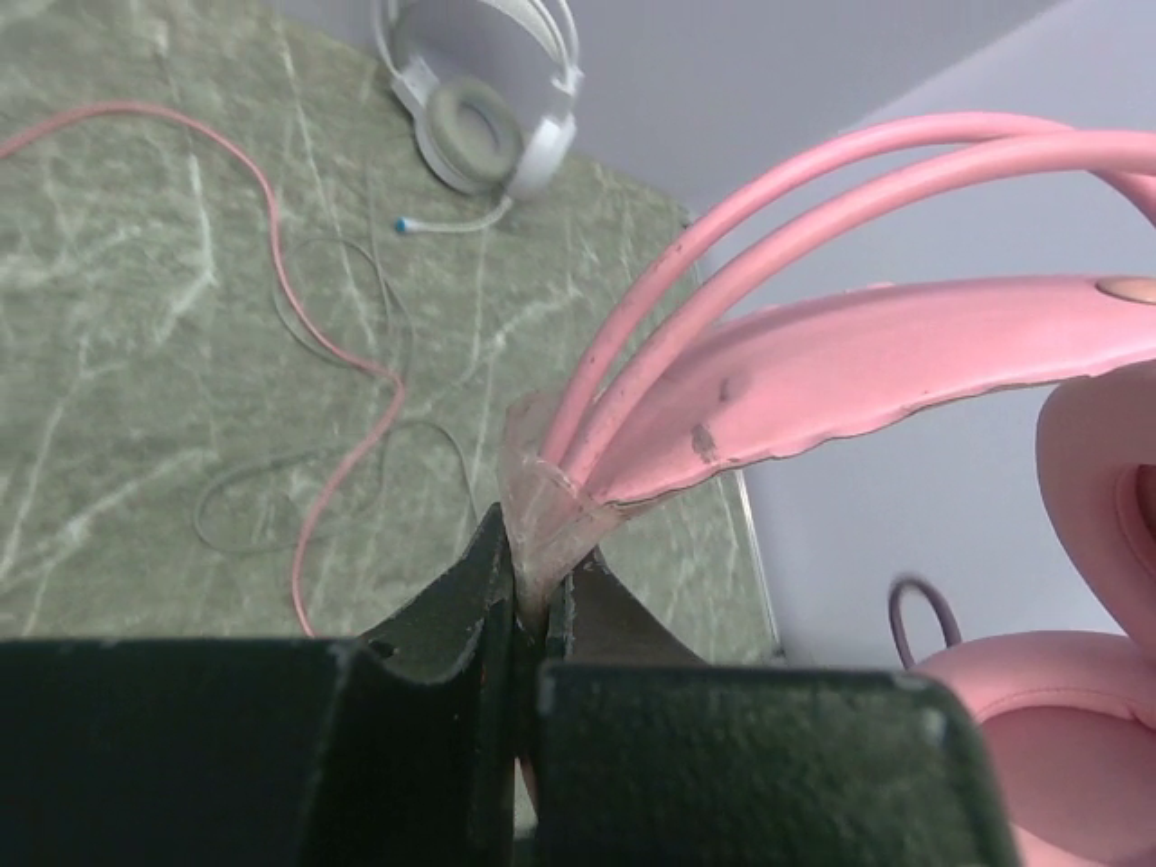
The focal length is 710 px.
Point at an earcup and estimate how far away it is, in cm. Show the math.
Location: (466, 127)
Endpoints: (430, 97), (508, 175)
Size in the image = sqrt((508 - 430)^2 + (175 - 97)^2) = 110 px
Physical size: about 9.6 cm
Depth = focal length * physical size / size in the image = 710 * 9.6 / 110 = 62.0 cm
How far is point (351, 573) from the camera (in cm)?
51.5
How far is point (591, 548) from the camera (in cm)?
10.9
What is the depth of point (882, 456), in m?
0.858
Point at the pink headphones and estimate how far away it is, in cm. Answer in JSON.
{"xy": [712, 398], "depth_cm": 10.3}
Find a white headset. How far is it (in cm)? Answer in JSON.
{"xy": [508, 163], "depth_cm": 67.3}
